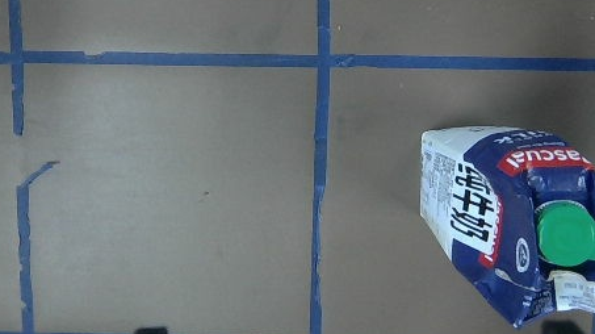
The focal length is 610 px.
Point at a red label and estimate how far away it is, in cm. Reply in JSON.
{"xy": [515, 162], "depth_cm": 33.0}
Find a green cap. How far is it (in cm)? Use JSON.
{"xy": [570, 238], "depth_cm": 30.8}
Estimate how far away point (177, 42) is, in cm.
48.6
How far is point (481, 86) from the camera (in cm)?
48.9
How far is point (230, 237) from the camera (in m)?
0.508
